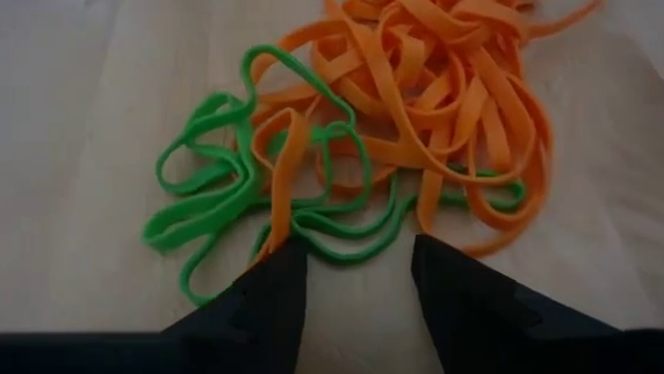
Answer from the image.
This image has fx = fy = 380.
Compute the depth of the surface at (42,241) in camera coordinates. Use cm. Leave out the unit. 10.8
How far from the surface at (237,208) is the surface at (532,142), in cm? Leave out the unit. 8.7
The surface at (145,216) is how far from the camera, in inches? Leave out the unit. 4.3
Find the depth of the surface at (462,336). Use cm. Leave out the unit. 7.8
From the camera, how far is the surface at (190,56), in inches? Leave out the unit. 5.5
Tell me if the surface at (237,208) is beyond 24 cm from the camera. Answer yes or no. no
